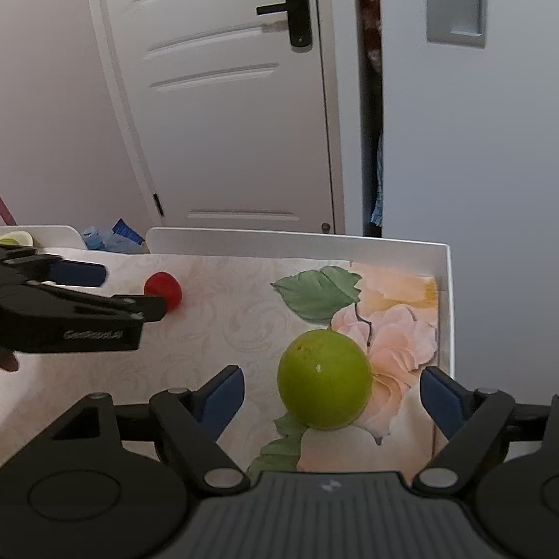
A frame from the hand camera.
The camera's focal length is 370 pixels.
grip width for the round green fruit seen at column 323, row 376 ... 50 mm
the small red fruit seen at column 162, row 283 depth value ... 271 mm
